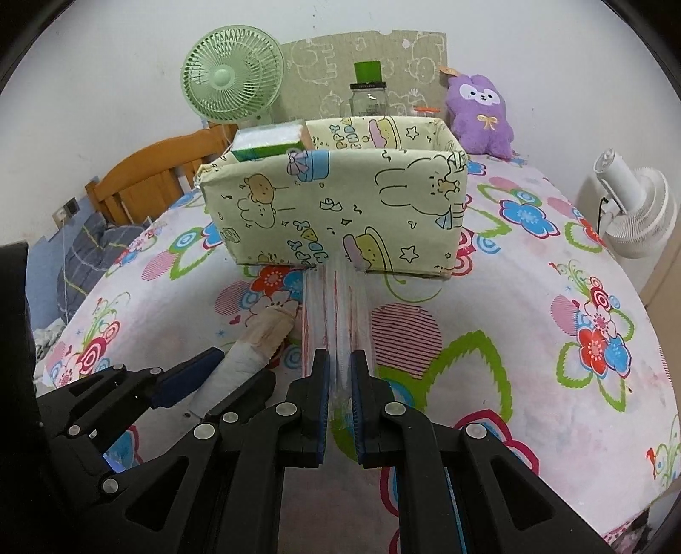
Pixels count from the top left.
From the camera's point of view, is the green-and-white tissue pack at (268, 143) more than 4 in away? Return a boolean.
true
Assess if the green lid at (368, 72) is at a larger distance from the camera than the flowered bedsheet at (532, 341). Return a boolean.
true
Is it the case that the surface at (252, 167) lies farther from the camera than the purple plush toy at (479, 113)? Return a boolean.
false
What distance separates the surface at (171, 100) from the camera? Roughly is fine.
20 in
